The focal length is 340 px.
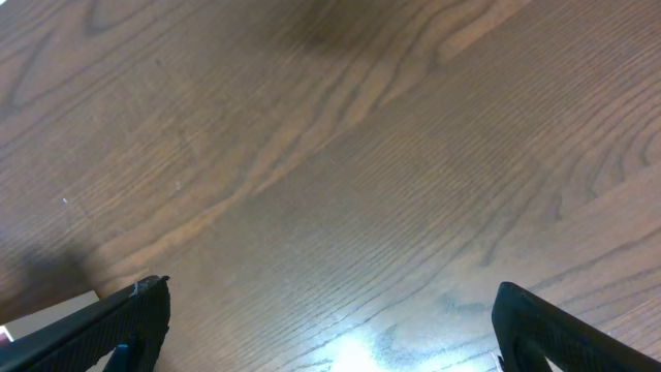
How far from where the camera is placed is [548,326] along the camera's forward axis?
7.5cm

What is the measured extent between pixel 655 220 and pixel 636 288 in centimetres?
6.3

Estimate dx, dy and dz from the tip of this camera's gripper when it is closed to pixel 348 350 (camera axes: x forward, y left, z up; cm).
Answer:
(23.3, -2.1, -12.8)

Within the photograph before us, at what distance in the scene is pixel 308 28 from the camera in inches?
13.20

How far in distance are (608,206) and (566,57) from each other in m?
0.141

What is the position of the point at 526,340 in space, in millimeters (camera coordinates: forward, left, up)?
(83, -50, -39)

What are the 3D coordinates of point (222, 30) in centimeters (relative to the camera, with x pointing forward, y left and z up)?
(34.7, 10.9, 16.0)

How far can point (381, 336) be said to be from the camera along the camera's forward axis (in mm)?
324

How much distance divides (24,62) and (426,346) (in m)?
0.530

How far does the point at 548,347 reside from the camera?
7.5 centimetres

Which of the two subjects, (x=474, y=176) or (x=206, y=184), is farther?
(x=206, y=184)

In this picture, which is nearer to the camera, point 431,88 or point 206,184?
point 431,88

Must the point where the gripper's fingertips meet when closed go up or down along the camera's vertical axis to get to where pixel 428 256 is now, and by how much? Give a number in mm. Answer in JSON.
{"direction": "down", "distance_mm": 34}

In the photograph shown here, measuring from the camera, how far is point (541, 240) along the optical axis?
30.7 centimetres

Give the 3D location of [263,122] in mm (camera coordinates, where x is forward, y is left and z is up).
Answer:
(340, 65, 63)

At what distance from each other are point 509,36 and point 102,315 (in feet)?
1.199

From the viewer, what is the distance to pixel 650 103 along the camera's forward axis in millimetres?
297

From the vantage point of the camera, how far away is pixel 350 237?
1.077 feet

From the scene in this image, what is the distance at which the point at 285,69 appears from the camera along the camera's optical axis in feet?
1.108

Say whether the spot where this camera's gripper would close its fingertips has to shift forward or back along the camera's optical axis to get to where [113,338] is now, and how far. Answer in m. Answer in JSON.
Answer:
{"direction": "back", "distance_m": 0.025}

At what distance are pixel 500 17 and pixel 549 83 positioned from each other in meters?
0.077

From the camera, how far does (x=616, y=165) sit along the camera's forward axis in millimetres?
300

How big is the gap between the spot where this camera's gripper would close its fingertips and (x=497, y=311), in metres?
0.049

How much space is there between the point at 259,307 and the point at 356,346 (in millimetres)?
104
